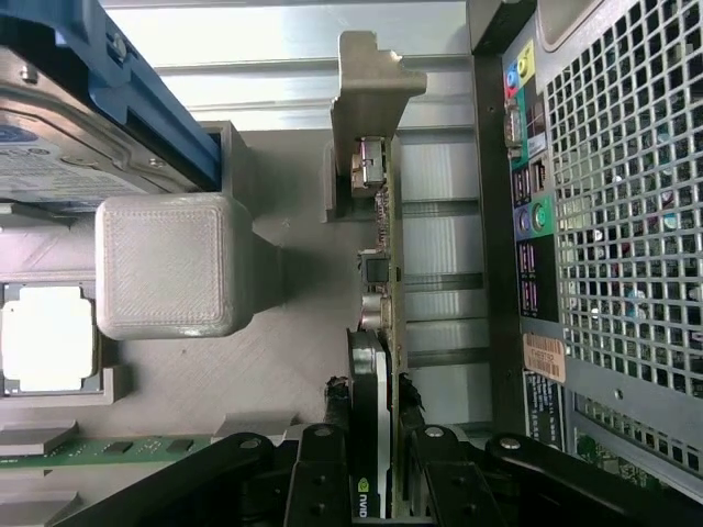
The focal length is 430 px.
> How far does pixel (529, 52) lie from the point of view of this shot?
Approximately 19.1 cm.
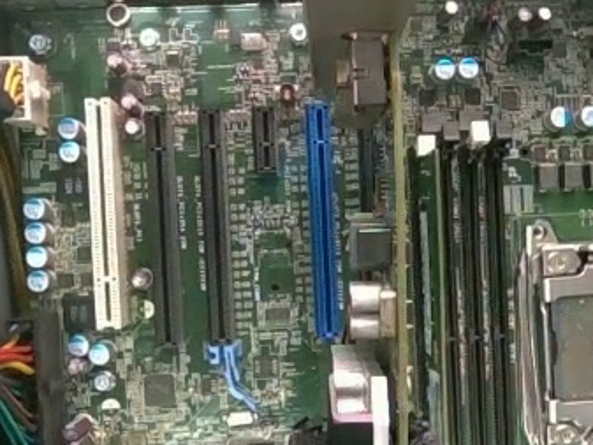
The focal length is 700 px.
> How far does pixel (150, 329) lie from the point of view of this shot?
Approximately 27.2 cm.
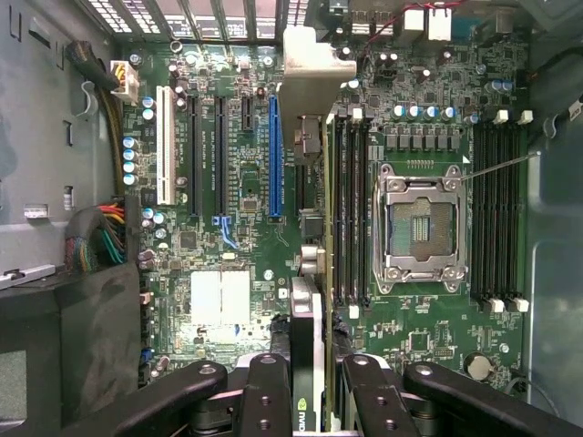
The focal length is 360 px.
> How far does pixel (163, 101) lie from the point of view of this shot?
Approximately 26.0 cm.
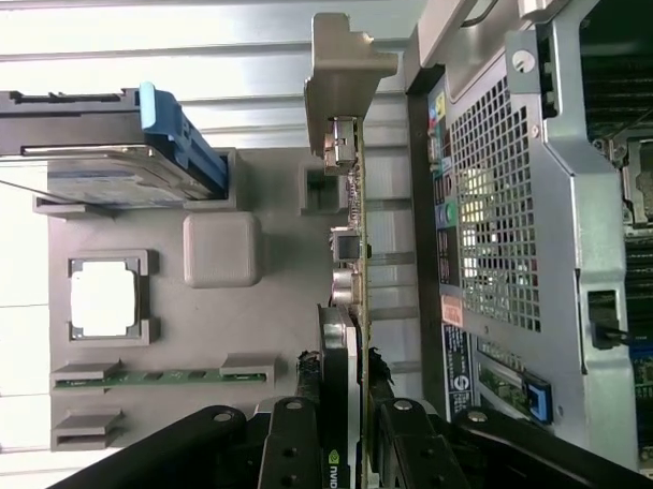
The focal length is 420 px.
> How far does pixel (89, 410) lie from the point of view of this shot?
Approximately 29.2 cm.
